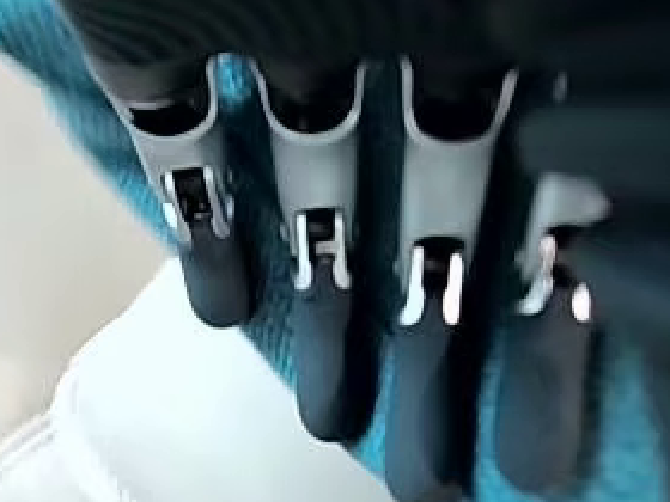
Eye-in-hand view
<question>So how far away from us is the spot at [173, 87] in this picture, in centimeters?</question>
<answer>Somewhere near 11.0 centimeters.</answer>
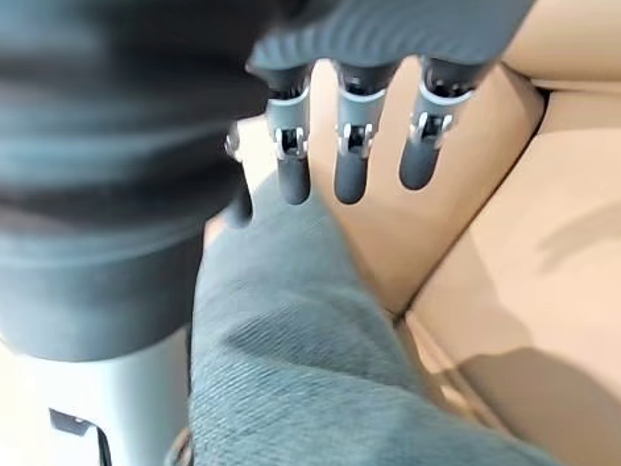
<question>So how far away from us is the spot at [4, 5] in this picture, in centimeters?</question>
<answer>Somewhere near 3.5 centimeters.</answer>
